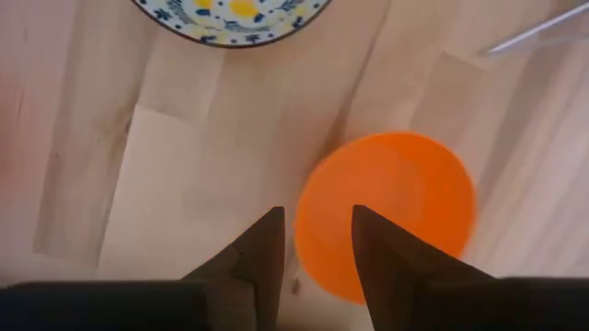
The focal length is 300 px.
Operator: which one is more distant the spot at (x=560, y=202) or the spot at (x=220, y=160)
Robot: The spot at (x=560, y=202).
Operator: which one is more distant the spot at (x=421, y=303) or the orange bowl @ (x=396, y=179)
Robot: The orange bowl @ (x=396, y=179).
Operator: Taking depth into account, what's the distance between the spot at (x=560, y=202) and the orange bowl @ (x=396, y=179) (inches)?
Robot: About 5.9 inches.
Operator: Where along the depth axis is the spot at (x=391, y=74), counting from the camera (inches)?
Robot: About 8.2 inches.
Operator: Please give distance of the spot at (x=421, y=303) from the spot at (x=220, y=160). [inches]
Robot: About 6.7 inches.
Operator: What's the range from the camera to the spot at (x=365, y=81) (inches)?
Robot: About 8.1 inches.
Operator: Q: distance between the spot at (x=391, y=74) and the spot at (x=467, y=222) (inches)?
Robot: About 4.5 inches.
